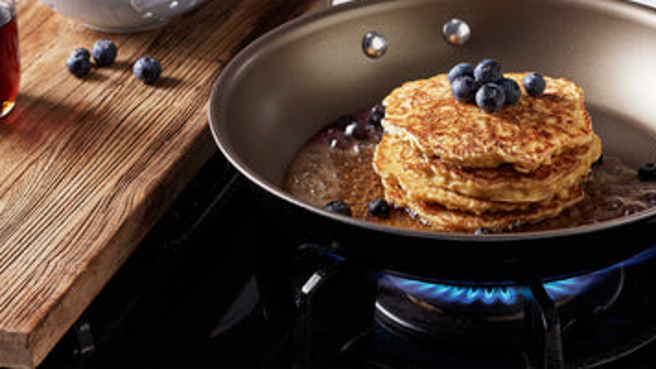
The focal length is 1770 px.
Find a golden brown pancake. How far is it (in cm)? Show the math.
Pixel: (485, 178)
Edges: (374, 168), (586, 176)
Apparent span = √((586 - 374)² + (176 - 168)²) = 212 px
Actual span ≈ 10.4 cm
Distance = focal length × actual span / apparent span = 1770 × 10.4 / 212 = 86.8 cm
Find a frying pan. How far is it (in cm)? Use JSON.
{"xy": [507, 26], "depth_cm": 100.8}
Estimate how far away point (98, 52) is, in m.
0.998
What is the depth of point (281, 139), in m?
0.944
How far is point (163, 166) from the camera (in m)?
0.903
